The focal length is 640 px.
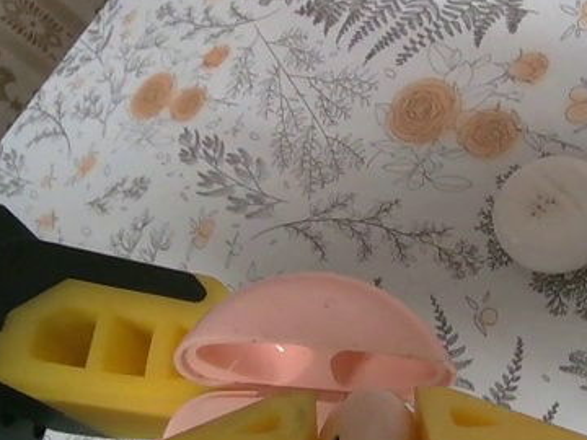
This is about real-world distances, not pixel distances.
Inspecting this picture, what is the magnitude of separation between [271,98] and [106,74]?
0.591 ft

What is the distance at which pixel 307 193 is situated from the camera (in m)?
0.343

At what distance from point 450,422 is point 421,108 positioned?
0.265m

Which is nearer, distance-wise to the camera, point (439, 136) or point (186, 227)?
point (439, 136)

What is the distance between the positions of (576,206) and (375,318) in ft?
0.537

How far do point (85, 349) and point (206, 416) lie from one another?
1.17 inches

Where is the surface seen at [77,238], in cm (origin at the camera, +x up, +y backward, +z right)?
(-1.2, -43.2, -14.0)

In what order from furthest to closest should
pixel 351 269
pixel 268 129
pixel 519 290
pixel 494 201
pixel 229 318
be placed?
pixel 268 129 → pixel 351 269 → pixel 494 201 → pixel 519 290 → pixel 229 318

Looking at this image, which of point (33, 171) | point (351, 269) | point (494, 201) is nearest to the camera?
point (494, 201)

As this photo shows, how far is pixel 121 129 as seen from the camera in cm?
46.2

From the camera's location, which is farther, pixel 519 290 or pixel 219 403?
pixel 519 290

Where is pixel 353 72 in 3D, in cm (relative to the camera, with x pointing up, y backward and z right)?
(8.5, -36.3, 3.5)

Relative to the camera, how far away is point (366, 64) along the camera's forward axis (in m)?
0.361

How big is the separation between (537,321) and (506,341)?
1.5cm

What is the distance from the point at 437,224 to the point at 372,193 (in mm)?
41

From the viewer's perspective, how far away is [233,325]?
0.340 ft

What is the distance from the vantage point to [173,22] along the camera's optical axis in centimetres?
48.9

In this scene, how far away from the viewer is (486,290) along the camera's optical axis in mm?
266

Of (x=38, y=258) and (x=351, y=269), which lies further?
(x=351, y=269)

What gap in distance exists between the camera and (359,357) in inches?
4.21

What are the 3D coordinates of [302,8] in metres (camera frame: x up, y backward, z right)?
(0.139, -0.413, 0.006)

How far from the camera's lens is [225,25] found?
0.451 m

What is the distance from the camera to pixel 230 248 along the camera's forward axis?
0.355 metres
